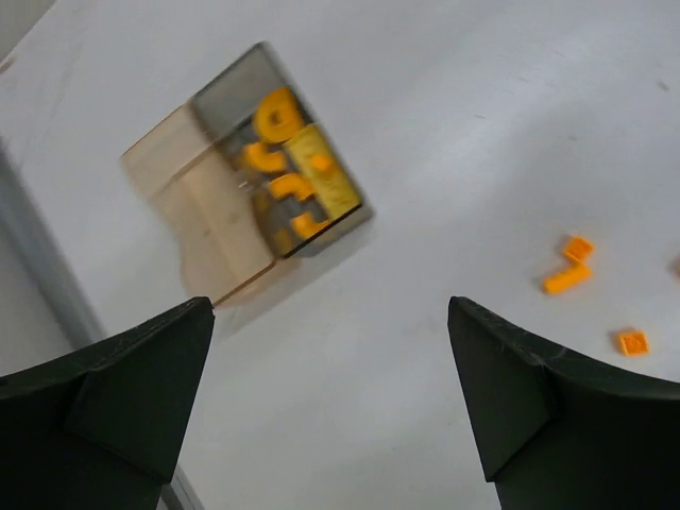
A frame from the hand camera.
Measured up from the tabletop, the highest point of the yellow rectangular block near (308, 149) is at 2.6 cm.
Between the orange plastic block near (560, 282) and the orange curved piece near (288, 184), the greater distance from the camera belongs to the orange curved piece.
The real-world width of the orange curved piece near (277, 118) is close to 4.2 cm.
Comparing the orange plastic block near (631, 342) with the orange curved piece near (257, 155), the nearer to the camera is the orange plastic block.
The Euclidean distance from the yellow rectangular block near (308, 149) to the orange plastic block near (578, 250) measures 23.1 cm.
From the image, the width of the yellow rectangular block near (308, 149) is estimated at 2.9 cm.
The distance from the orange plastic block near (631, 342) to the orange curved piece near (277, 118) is 33.9 cm.
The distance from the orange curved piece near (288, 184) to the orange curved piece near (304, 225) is 4.1 cm.
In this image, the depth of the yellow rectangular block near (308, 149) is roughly 36.2 cm.
